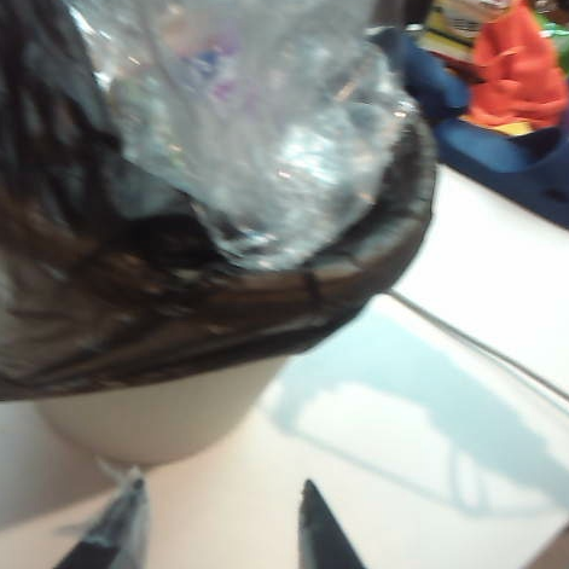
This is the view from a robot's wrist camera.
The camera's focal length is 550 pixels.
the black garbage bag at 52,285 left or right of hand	Left
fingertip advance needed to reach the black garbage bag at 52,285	4 inches
